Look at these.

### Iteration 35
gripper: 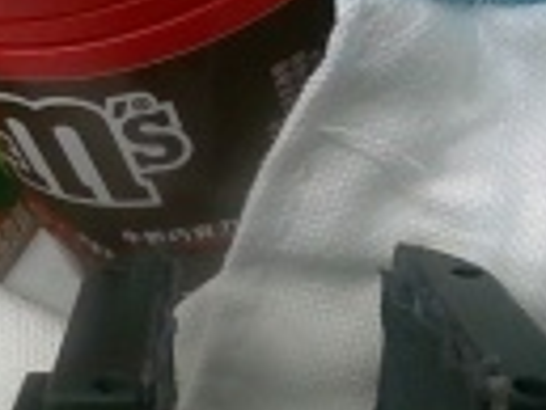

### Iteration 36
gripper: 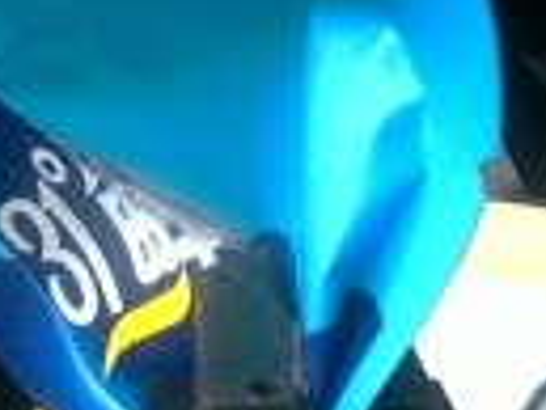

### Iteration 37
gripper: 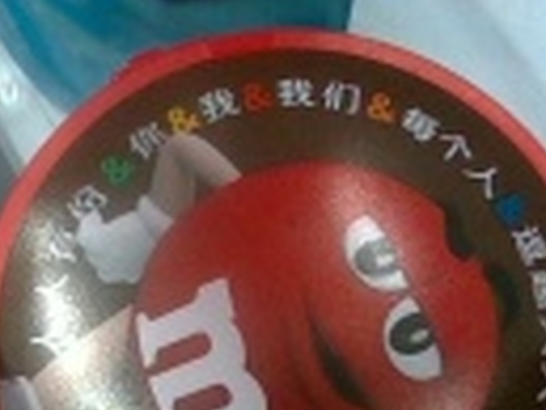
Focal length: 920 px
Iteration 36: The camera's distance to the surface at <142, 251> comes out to 14 centimetres.
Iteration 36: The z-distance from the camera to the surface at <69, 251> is 14 centimetres.
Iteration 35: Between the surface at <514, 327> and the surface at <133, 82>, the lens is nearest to the surface at <514, 327>.
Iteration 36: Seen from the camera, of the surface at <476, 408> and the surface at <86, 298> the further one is the surface at <476, 408>.
